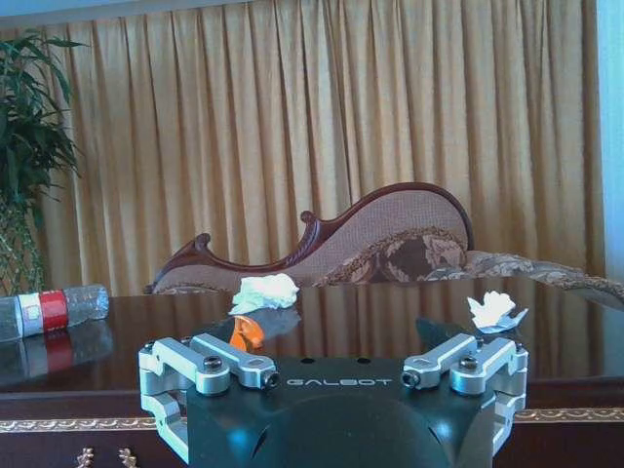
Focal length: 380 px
**Question:** depth of the bottle at column 53, row 309
A rough figure will do.
**Answer:** 57 centimeters

**Question:** What is the distance between the camera and point column 221, row 175? A rough figure will do.
**Answer:** 252 centimeters

**Question:** Distance from camera: which is greater, point column 19, row 31 or point column 554, row 308?
**Answer:** point column 19, row 31

**Question:** Estimate the depth separation of point column 388, row 89 relative to point column 129, row 303. A rough figure will do.
**Answer:** 170 centimeters

**Question:** How far back from the lens is point column 328, row 205? A rough figure will do.
**Answer:** 242 centimeters

**Question:** Estimate how far from the lens point column 40, row 43 is. A rough figure will do.
**Answer:** 232 centimeters

